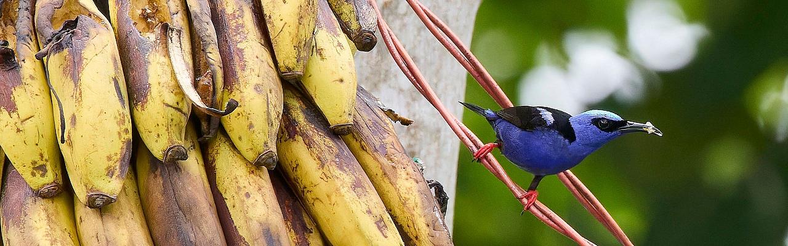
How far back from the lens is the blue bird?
approximately 68.1 cm
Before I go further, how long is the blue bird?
approximately 10.8 cm
